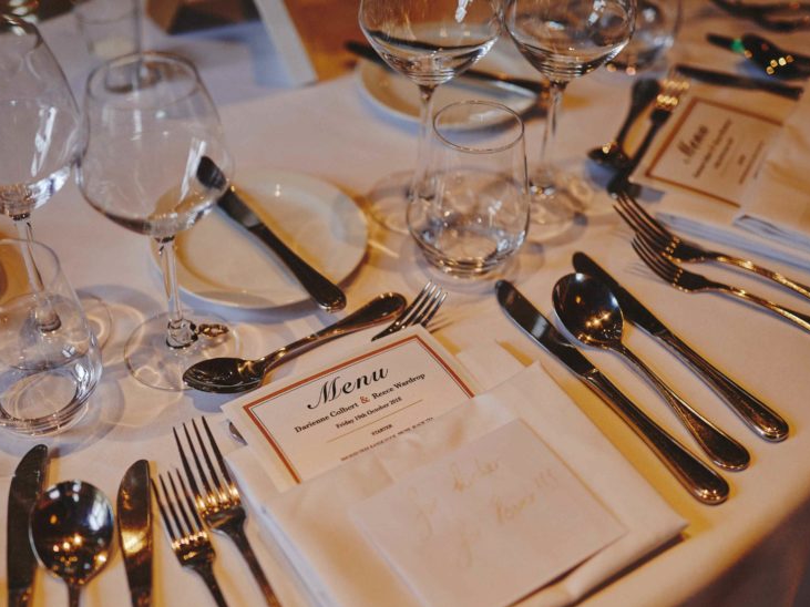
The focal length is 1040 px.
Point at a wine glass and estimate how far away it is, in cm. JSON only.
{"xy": [157, 188], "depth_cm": 65.0}
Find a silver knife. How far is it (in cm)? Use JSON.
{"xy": [614, 398], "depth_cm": 59.0}
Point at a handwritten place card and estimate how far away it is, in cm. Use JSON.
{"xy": [486, 526], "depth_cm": 51.3}
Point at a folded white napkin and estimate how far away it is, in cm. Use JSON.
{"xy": [381, 588], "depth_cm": 49.2}
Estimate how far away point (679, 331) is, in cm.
64.0
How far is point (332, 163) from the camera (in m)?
0.795
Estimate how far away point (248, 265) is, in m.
0.696
